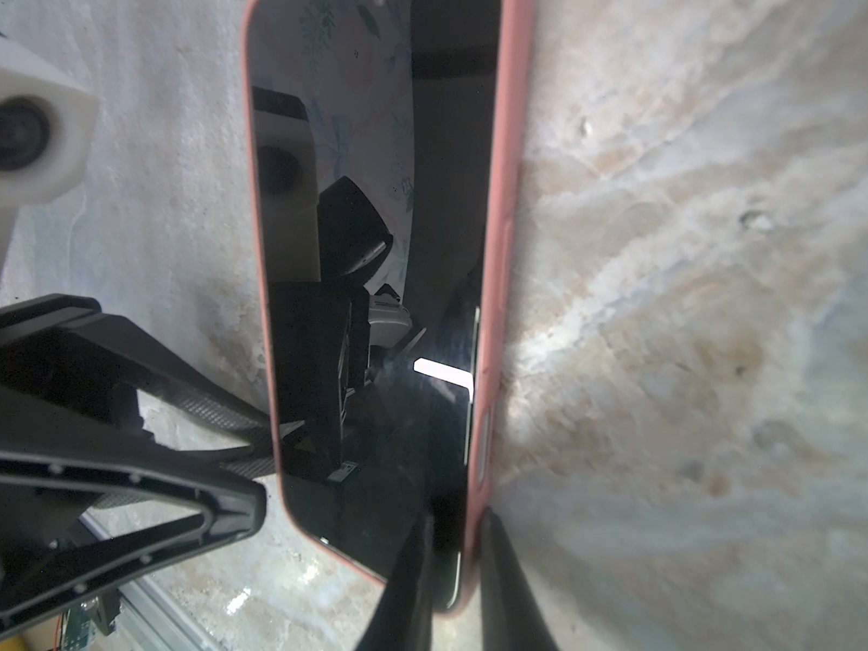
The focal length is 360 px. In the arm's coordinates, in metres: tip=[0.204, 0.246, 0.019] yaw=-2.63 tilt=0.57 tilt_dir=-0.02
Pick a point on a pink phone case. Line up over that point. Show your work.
Pink phone case: pixel (515, 21)
Going straight down, the gripper lands at: (453, 535)
Error right in the picture ≈ 0.013 m
Error up in the picture ≈ 0.107 m
Picture right, in the arm's axes = (cos(yaw), sin(yaw)) = (cos(-2.63), sin(-2.63)) = (-0.872, -0.490)
Picture up, in the arm's axes = (-sin(yaw), cos(yaw)) = (0.490, -0.872)
Move = error right × picture right + error up × picture up = 0.013 × (-0.872, -0.490) + 0.107 × (0.490, -0.872) = (0.041, -0.100) m
New position = tip + move = (0.204, 0.246) + (0.041, -0.100) = (0.245, 0.146) m
Length of the move = √(0.041² + (-0.100)²) = 0.108 m
Already lined up (within 0.02 m)? 0.108 ≥ 0.02, so no
